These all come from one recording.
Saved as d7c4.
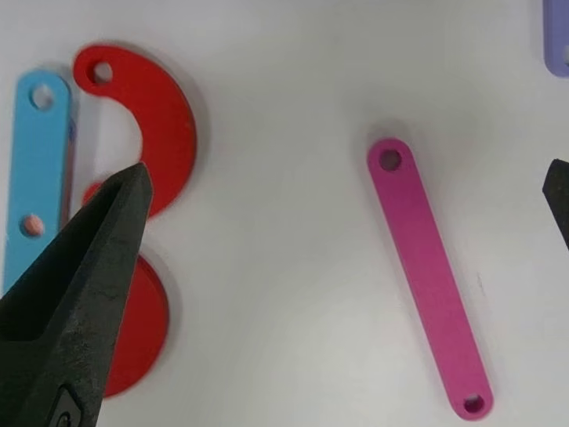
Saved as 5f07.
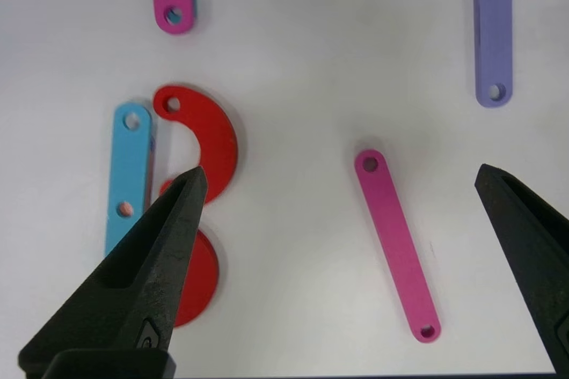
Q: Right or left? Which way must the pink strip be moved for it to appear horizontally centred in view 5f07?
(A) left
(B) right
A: A
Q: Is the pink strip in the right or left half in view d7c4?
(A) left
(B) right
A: B
